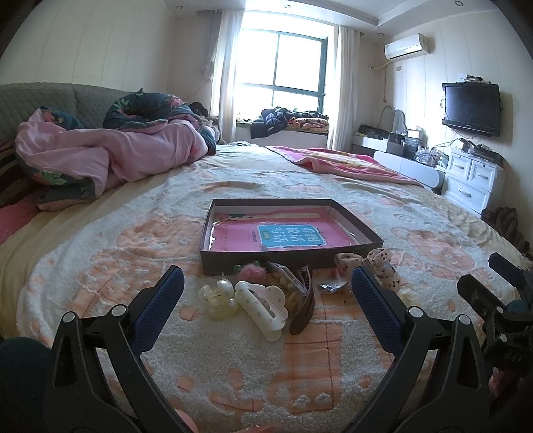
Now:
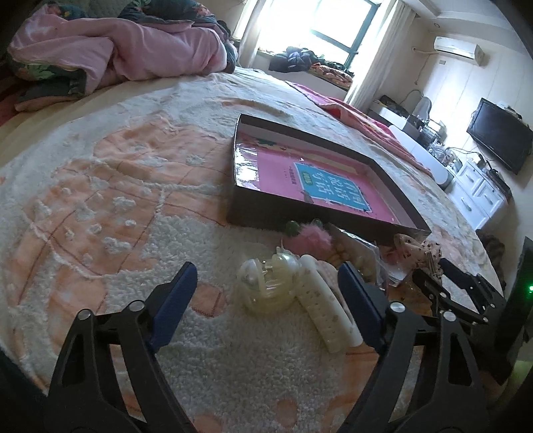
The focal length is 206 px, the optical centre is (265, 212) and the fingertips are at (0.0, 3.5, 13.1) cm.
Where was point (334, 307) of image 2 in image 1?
[257, 308]
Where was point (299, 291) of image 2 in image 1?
[241, 303]
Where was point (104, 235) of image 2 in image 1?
[132, 290]
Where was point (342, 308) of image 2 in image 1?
[265, 308]
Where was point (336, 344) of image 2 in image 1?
[269, 334]
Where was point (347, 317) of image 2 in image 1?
[269, 313]
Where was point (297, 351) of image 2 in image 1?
[240, 337]
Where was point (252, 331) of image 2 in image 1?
[213, 327]
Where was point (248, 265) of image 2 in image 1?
[202, 288]
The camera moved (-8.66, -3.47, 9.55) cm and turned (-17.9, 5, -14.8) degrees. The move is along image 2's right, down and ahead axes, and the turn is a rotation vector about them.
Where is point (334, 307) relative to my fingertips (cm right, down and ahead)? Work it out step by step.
In image 1: (257, 308)
Lens distortion: too large to triangulate
Depth ~ 11.8 cm
Right of the camera ~ 4.4 cm
Down from the camera ~ 6.2 cm
From the fingertips = (right, down, depth) - fingertips = (4.4, 6.2, 11.8) - (0.0, 3.5, 13.1) = (4.4, 2.7, -1.3) cm
Between the fingers? no
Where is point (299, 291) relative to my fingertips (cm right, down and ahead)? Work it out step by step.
In image 1: (241, 303)
Lens distortion: too large to triangulate
Depth ~ 13.4 cm
Right of the camera ~ 2.3 cm
Down from the camera ~ 5.5 cm
From the fingertips = (right, down, depth) - fingertips = (2.3, 5.5, 13.4) - (0.0, 3.5, 13.1) = (2.3, 2.0, 0.3) cm
Between the fingers? no
